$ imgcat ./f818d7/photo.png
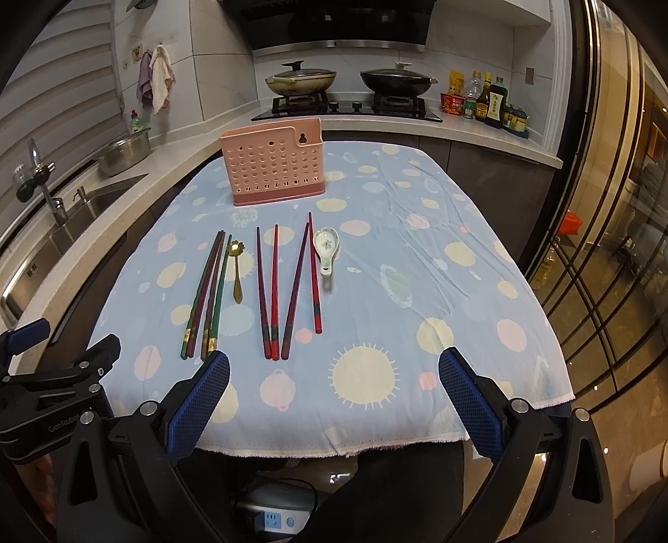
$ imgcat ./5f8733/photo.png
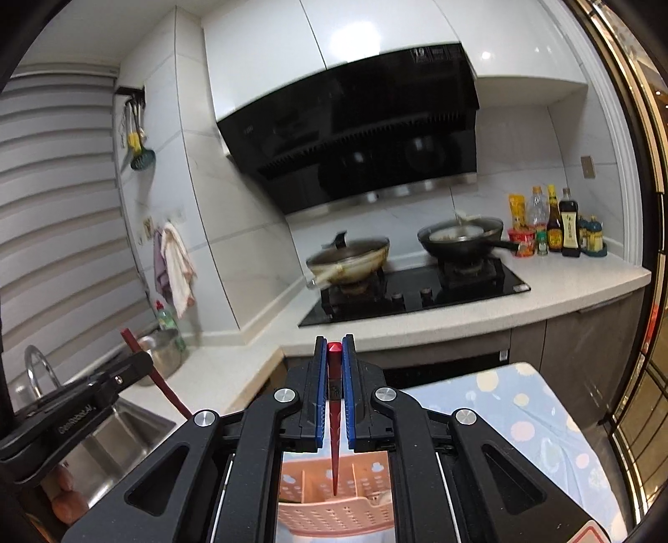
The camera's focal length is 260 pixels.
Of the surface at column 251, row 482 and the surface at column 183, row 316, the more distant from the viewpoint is the surface at column 183, row 316.
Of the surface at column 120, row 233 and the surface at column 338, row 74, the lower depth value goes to the surface at column 338, row 74.
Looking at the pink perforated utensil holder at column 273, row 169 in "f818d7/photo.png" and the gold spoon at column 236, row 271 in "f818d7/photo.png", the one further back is the pink perforated utensil holder.
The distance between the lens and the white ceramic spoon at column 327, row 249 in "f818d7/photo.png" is 14.6 inches.
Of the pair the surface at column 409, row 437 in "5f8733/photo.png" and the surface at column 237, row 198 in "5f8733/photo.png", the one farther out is the surface at column 237, row 198 in "5f8733/photo.png".
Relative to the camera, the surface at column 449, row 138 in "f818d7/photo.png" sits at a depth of 29.5 inches.
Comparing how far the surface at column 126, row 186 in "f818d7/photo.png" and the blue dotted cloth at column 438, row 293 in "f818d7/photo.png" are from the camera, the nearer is the blue dotted cloth at column 438, row 293 in "f818d7/photo.png".
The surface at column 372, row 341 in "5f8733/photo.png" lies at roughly 26.8 inches from the camera.
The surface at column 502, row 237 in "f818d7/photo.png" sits 40.0 inches from the camera.
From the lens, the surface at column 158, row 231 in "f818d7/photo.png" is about 17.0 inches away.
